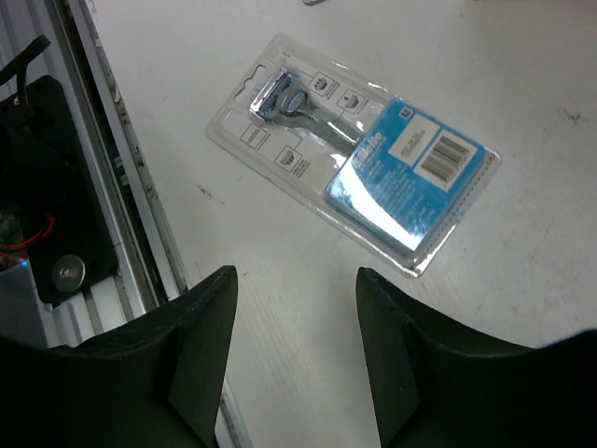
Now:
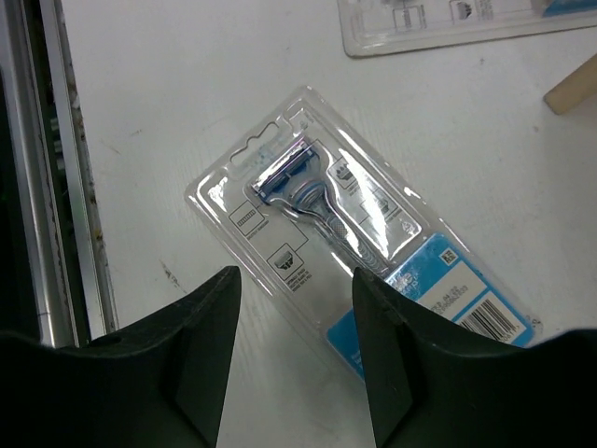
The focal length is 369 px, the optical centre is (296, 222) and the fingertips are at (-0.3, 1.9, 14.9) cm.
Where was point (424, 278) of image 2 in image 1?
[391, 133]
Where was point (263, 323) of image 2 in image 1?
[280, 208]
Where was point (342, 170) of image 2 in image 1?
[318, 83]
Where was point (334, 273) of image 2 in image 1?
[326, 157]
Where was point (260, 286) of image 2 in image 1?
[273, 183]
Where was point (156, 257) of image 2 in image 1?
[192, 182]
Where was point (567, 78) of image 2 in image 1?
out of view
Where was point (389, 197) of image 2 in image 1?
[357, 93]
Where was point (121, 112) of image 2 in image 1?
[150, 89]
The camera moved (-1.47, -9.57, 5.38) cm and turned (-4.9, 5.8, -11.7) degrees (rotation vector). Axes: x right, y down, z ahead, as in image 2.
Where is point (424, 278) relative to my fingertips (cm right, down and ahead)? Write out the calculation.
Match in image 1: (391, 133)
Lens distortion: small
Without the rotation = (391, 133) rotated by (4.9, -5.8, 11.7) degrees = (373, 119)
Parallax in y = 119 - 278 = -159 px
Pixels from centre = 119 - 222 = -103 px
Depth = (focal length · move down - pixels from centre · move ahead) / parallax = (369 · (-9.57) - (-103) · 5.38) / (-159) = (-3531.33 - (-554.14)) / (-159) = -2977.19 / (-159) = 18.7 cm
Right of the camera = (x - centre x) · depth / focal length = (424 - 296) · 18.7 / 369 = 6.5 cm
Down from the camera = (y - centre y) · depth / focal length = (278 - 222) · 18.7 / 369 = 2.8 cm
From the fingertips = (right, down, depth) - fingertips = (6.5, 2.8, 18.7) - (-0.3, 1.9, 14.9) = (6.8, 0.9, 3.8) cm
Would closing now pinch that exact spot? no
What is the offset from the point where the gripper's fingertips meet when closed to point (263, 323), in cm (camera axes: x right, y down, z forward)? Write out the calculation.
Match in image 1: (280, 208)
Lens distortion: small
Without the rotation = (280, 208) rotated by (4.9, -5.8, 11.7) degrees = (249, 169)
Parallax in y = 169 - 323 = -154 px
Pixels from centre = 169 - 222 = -53 px
Depth = (focal length · move down - pixels from centre · move ahead) / parallax = (369 · (-9.57) - (-53) · 5.38) / (-154) = (-3531.33 - (-285.14)) / (-154) = -3246.19 / (-154) = 21.1 cm
Right of the camera = (x - centre x) · depth / focal length = (263 - 296) · 21.1 / 369 = -1.9 cm
Down from the camera = (y - centre y) · depth / focal length = (323 - 222) · 21.1 / 369 = 5.8 cm
From the fingertips = (right, down, depth) - fingertips = (-1.9, 5.8, 21.1) - (-0.3, 1.9, 14.9) = (-1.6, 3.9, 6.2) cm
Would closing now pinch that exact spot? no
